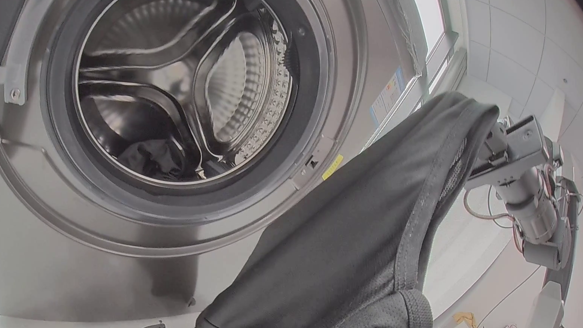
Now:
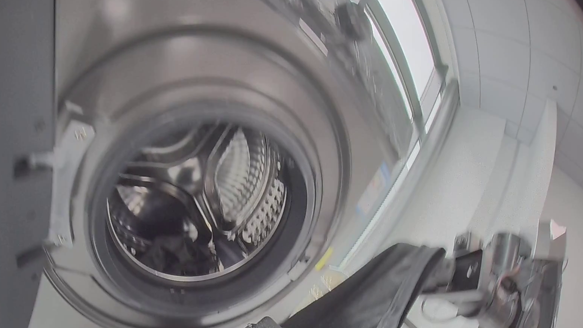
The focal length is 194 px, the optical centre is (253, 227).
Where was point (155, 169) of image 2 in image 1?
[139, 71]
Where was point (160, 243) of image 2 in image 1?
[137, 144]
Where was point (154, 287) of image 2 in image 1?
[127, 185]
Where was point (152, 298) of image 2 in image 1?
[122, 190]
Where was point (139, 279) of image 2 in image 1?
[108, 172]
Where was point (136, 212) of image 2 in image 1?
[114, 127]
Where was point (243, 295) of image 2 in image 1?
[238, 198]
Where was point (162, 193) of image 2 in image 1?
[145, 105]
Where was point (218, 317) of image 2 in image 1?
[206, 231]
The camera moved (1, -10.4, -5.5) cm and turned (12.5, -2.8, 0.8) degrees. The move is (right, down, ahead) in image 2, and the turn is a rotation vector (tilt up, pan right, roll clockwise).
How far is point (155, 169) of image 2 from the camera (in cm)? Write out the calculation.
Same point in image 1: (139, 71)
Lens distortion: too large to triangulate
Estimated depth ≈ 42.5 cm
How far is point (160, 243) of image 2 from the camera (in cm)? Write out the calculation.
Same point in image 1: (137, 144)
Lens distortion: too large to triangulate
Estimated depth ≈ 38.0 cm
